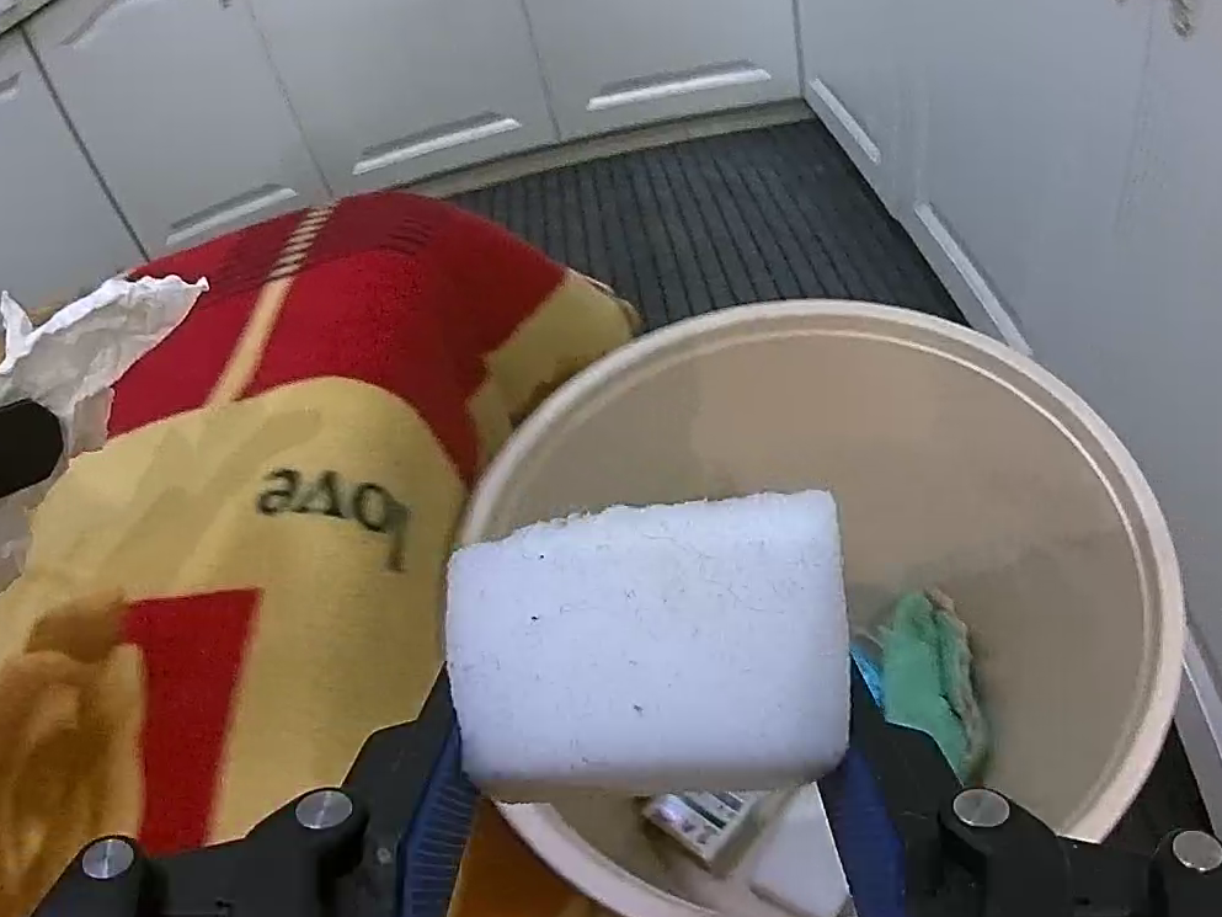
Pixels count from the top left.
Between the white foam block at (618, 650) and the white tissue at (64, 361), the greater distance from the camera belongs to the white tissue.
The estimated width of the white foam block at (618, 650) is 2.1 inches.
